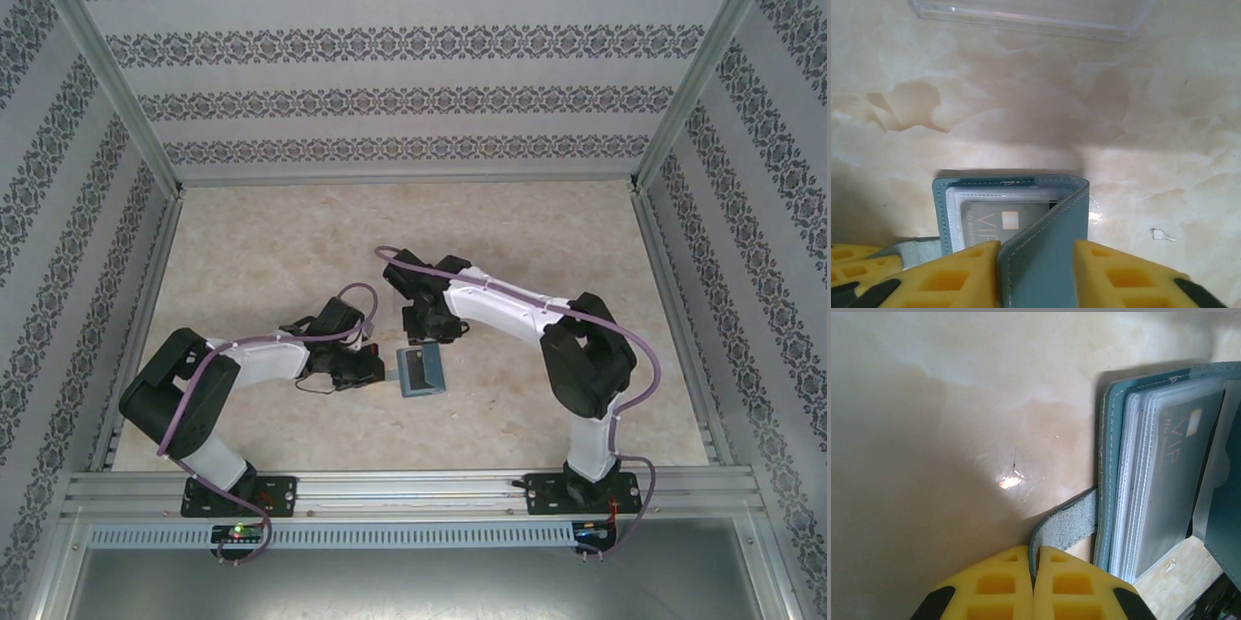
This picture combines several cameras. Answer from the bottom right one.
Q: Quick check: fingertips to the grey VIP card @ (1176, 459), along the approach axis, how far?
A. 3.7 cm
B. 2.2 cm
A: B. 2.2 cm
